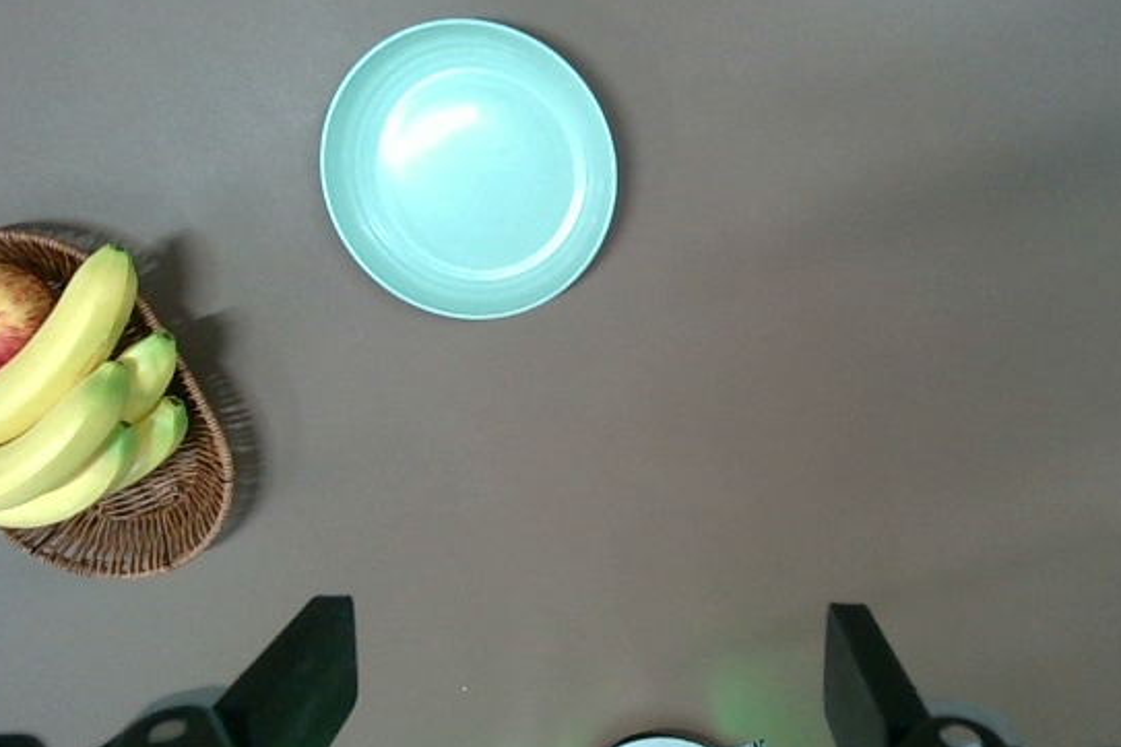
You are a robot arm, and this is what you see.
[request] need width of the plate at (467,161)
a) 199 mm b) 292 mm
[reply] a
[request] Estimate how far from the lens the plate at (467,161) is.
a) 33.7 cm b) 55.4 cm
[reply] b
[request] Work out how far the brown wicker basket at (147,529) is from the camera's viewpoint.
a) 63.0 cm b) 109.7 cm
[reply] a
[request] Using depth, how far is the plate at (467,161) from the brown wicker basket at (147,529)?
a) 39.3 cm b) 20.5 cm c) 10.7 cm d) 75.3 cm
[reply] a
